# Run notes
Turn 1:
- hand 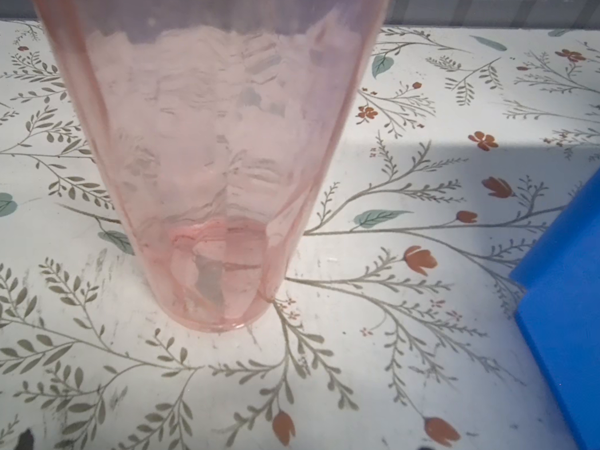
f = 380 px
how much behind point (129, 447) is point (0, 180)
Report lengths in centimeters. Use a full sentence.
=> The range offset of point (0, 180) beyond point (129, 447) is 6.6 cm.
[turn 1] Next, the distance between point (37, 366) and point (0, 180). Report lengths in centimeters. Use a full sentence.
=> The distance separating point (37, 366) and point (0, 180) is roughly 11.5 cm.
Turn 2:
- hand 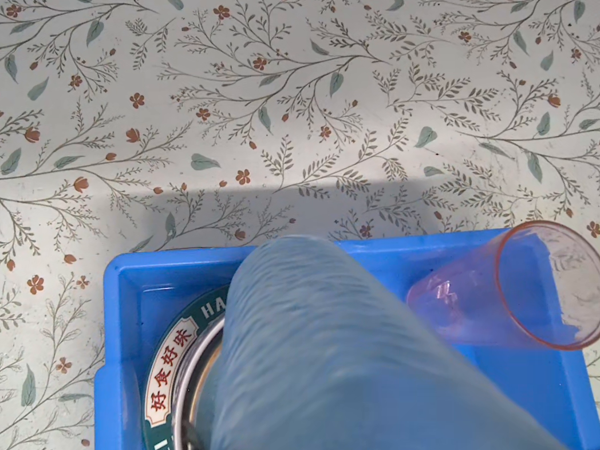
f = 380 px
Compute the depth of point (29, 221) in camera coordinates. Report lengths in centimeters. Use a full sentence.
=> By my estimate, point (29, 221) is 34.3 cm from the camera.
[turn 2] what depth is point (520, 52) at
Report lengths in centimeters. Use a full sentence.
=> The distance between the lens and point (520, 52) is 55.8 cm.
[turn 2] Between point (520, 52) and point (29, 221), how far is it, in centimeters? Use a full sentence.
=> The 3D distance between point (29, 221) and point (520, 52) comes to 60.3 cm.
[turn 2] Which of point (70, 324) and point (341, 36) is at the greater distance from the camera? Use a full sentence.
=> For point (70, 324) versus point (341, 36), the deeper object is point (341, 36).
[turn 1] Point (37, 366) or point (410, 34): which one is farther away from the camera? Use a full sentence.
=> Ranking point (37, 366) and point (410, 34) by depth, the farther comes out as point (410, 34).
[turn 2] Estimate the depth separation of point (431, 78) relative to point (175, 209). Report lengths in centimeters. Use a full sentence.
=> From the camera, point (431, 78) is more distant than point (175, 209) by 12.6 cm.
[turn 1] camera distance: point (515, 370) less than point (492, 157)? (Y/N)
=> Y
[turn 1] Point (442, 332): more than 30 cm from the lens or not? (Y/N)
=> N
